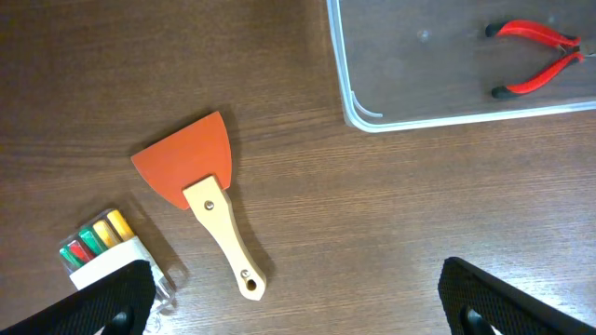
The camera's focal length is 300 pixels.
Hey, is the hand aimed at the orange scraper located at 182,166 to within about 5 cm? No.
Left or right: where is the wooden handle located at 208,199 relative to the jaws? Left.
In the direction the gripper is pointing, how far off is the wooden handle located at 208,199? 17.6 cm.
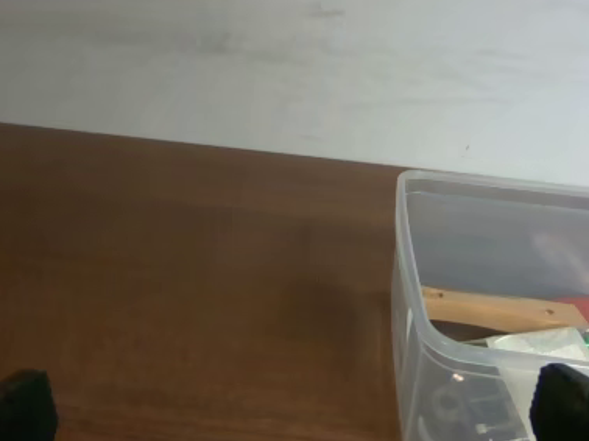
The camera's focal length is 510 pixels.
Left or right: where is the container located at 499,237 relative to the jaws? Right.
In the direction the gripper is pointing, how far off is the container located at 499,237? 26.2 cm.
